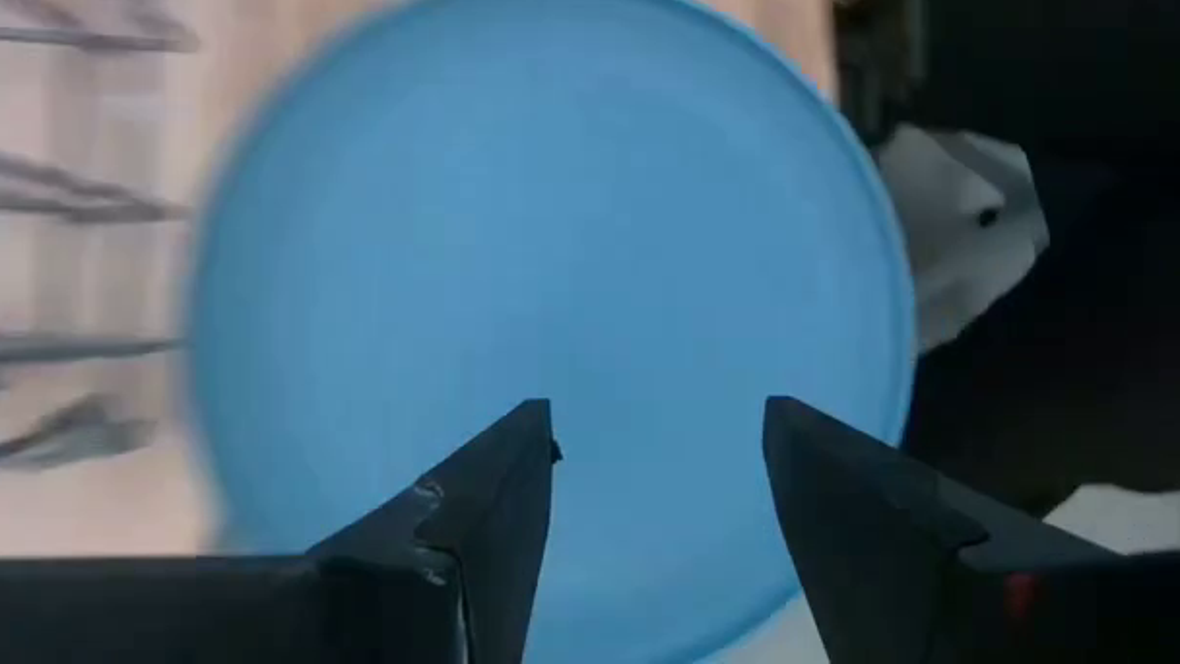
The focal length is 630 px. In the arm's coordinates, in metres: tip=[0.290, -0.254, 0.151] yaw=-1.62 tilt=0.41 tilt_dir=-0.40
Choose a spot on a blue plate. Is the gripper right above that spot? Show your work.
Blue plate: at (542, 237)
Spot straight below the gripper: (582, 382)
Offset right in the image ≈ -0.015 m
Offset up in the image ≈ 0.054 m
Image right, in the arm's axes = (cos(yaw), sin(yaw)) = (cos(-1.62), sin(-1.62)) = (-0.049, -0.999)
Image up, in the arm's axes = (-sin(yaw), cos(yaw)) = (0.999, -0.049)
Move = offset right × image right + offset up × image up = -0.015 × (-0.049, -0.999) + 0.054 × (0.999, -0.049) = (0.055, 0.012) m
New position = tip + move = (0.290, -0.254) + (0.055, 0.012) = (0.345, -0.242) m
Length of the move = √(0.055² + 0.012²) = 0.056 m
Lined up (within 0.02 m)? 0.056 ≥ 0.02, so no
